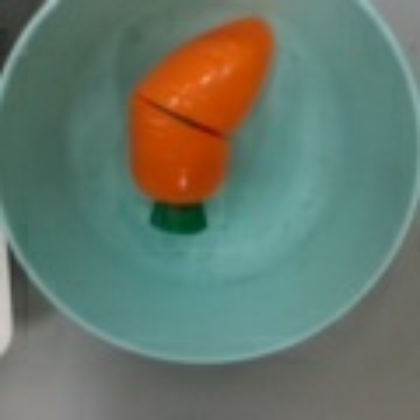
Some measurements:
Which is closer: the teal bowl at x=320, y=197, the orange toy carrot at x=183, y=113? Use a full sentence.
Of the teal bowl at x=320, y=197 and the orange toy carrot at x=183, y=113, the camera is closer to the orange toy carrot.
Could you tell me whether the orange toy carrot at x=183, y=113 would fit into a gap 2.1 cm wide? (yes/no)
No.
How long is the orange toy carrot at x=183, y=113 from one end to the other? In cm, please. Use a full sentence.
Based on the photo, the length of the orange toy carrot at x=183, y=113 is estimated at 5.8 cm.
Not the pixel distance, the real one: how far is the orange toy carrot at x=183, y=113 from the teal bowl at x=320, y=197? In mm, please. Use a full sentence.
The real-world distance between the orange toy carrot at x=183, y=113 and the teal bowl at x=320, y=197 is approximately 65 mm.
